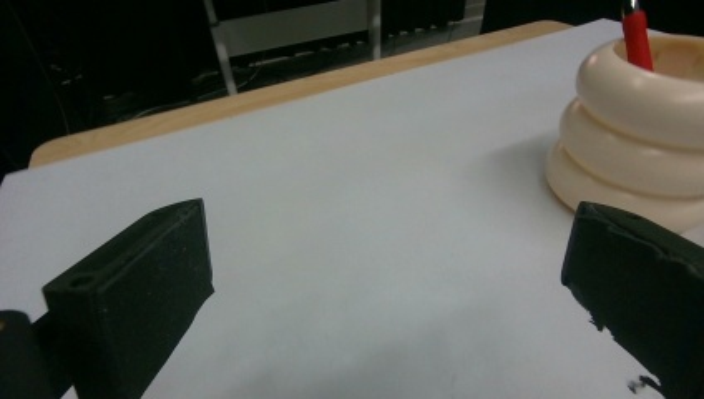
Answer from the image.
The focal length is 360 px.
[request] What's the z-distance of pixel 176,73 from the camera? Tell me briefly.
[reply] Looking through the camera, pixel 176,73 is about 162.4 cm away.
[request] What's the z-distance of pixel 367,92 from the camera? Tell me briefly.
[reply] Looking through the camera, pixel 367,92 is about 41.1 cm away.
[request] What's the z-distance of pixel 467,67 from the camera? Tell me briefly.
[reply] Looking through the camera, pixel 467,67 is about 45.3 cm away.
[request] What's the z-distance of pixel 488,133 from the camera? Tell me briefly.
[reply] Looking through the camera, pixel 488,133 is about 33.4 cm away.
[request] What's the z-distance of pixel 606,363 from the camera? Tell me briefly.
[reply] Looking through the camera, pixel 606,363 is about 17.5 cm away.
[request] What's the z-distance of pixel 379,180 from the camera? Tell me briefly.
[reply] Looking through the camera, pixel 379,180 is about 28.9 cm away.
